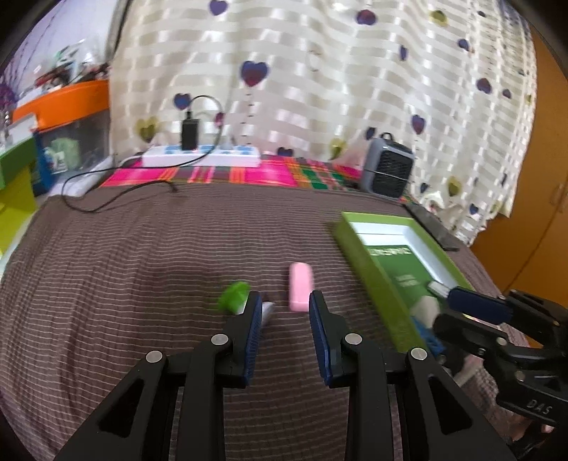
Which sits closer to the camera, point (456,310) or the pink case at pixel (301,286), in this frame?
Point (456,310)
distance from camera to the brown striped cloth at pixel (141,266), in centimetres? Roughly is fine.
Around 19 centimetres
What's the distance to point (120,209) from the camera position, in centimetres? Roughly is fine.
Around 25 centimetres
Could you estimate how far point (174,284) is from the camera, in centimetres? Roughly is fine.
Around 18 centimetres
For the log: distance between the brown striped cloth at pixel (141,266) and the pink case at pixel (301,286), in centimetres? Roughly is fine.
Around 16 centimetres
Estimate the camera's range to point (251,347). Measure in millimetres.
Around 80 millimetres
